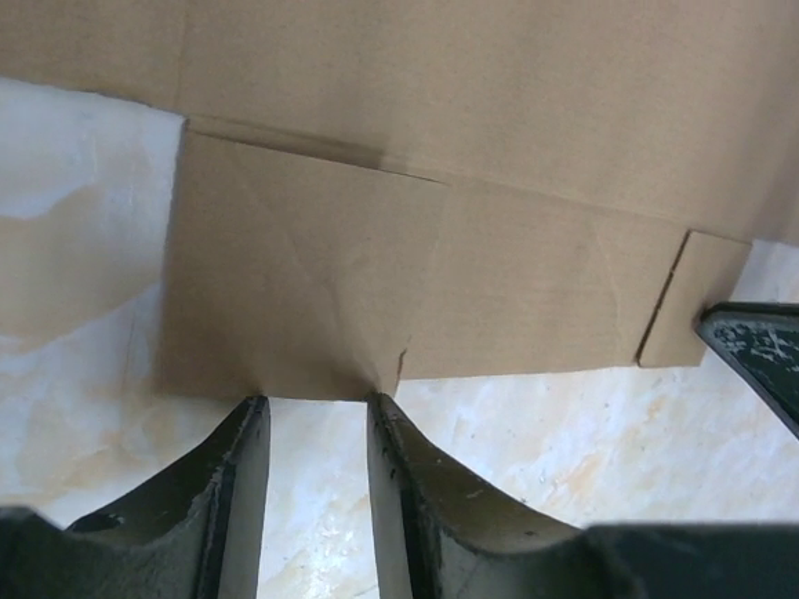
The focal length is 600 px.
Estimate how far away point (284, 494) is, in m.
0.17
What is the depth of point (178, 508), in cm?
7.9
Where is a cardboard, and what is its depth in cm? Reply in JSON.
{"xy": [709, 262], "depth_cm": 24.1}
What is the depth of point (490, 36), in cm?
14.7
